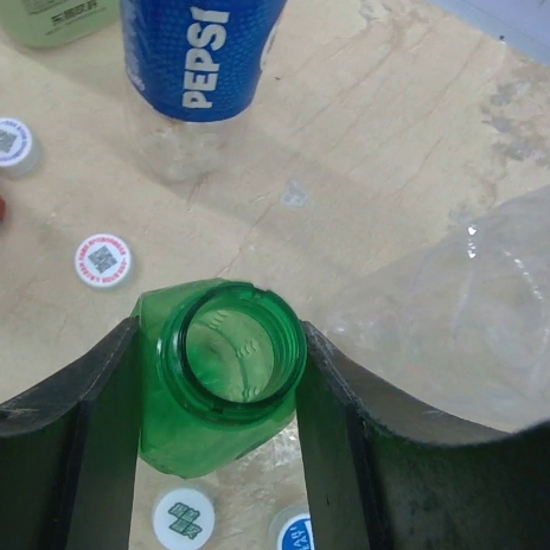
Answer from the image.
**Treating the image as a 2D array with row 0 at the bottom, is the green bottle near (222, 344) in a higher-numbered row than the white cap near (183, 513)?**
yes

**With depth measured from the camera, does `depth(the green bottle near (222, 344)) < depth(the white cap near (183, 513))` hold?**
yes

